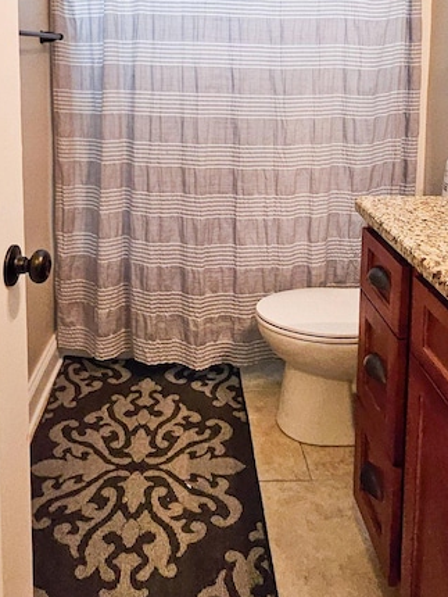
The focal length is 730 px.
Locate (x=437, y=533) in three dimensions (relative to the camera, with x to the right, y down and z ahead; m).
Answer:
(0.35, 0.39, 1.28)

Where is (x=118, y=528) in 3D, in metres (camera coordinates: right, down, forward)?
(-0.27, 0.59, 1.92)

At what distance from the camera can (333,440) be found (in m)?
2.37

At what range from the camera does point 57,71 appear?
2533 millimetres

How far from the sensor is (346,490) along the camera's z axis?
214cm

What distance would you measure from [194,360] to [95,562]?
1.06 meters

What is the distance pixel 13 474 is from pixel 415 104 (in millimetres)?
2031

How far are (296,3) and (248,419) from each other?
4.74ft

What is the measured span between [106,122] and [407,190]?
1.12 meters

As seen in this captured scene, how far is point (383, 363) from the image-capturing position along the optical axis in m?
1.56

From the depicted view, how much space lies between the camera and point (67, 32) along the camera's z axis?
2.49 m

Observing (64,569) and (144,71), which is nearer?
(64,569)

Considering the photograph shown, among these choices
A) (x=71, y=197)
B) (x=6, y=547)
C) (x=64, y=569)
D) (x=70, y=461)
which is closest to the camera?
(x=6, y=547)

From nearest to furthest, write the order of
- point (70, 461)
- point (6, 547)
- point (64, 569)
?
point (6, 547), point (64, 569), point (70, 461)

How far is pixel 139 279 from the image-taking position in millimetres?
2704

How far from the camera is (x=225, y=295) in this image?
2.74m

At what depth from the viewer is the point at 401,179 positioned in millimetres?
2687

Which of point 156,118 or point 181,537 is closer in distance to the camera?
point 181,537

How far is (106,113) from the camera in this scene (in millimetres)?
2543

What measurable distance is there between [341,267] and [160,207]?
72cm

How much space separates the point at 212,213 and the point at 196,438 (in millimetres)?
805

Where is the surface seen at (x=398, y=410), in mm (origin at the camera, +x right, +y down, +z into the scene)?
(340, 215, 1476)

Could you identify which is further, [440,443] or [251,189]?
[251,189]
